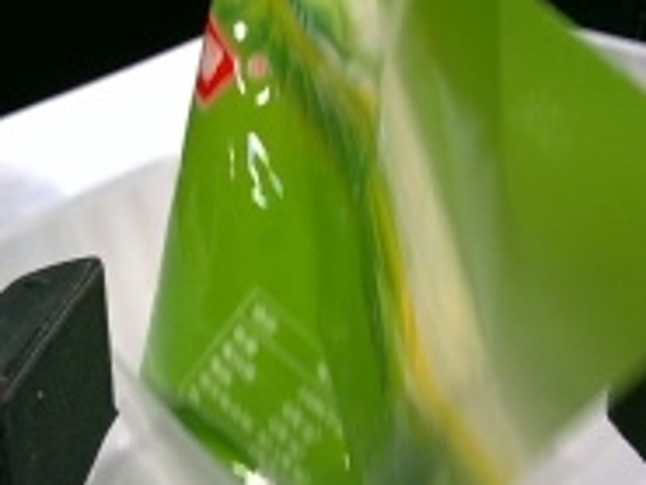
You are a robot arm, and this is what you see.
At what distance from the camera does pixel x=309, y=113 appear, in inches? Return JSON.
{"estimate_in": 6.1}
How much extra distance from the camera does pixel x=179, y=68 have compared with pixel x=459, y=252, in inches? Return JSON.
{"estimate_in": 16.4}
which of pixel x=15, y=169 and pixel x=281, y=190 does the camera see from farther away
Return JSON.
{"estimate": "pixel x=15, y=169"}
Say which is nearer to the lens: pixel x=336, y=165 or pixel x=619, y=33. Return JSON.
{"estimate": "pixel x=336, y=165"}
